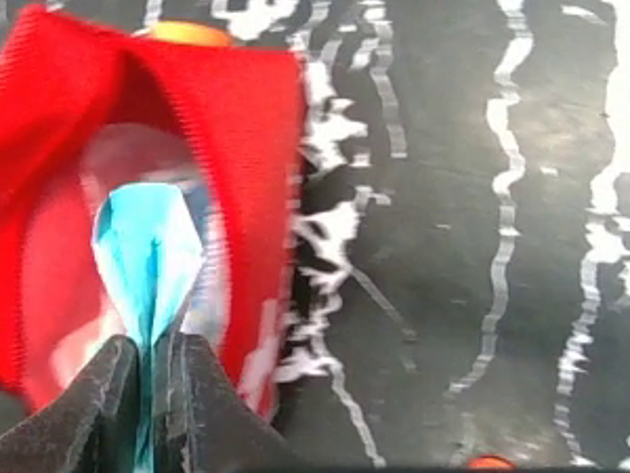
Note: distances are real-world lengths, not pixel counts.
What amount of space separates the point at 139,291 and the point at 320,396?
0.17m

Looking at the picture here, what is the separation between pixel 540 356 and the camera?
0.906ft

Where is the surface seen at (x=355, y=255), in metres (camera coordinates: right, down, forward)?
(0.014, 0.007, 0.295)

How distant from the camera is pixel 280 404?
0.30 metres

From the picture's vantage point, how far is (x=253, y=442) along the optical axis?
3.61 inches

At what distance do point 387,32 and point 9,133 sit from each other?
0.15 m

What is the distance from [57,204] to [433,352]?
140mm

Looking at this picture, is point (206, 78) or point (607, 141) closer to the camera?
point (206, 78)

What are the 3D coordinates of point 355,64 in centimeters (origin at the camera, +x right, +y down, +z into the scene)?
(1.4, -6.0, 29.5)

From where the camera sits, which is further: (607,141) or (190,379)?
(607,141)

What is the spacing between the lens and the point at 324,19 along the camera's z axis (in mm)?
298

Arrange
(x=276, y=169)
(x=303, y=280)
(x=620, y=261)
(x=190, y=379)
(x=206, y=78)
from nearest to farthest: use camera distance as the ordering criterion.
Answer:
(x=190, y=379), (x=206, y=78), (x=276, y=169), (x=620, y=261), (x=303, y=280)

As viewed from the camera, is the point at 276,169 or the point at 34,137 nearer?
the point at 34,137

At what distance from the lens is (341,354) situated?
29.6 cm

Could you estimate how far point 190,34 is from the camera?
0.28 meters

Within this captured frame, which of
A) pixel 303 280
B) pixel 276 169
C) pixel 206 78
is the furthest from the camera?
pixel 303 280

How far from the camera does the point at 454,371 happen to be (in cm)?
28.5

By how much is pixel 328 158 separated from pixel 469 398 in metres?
0.10

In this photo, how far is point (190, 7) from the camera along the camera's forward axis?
0.32 m

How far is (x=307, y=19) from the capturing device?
300 millimetres

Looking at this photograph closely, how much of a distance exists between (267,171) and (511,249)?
3.82 inches

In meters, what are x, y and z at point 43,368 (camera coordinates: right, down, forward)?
(-0.074, 0.036, 0.216)

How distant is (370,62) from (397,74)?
0.035ft
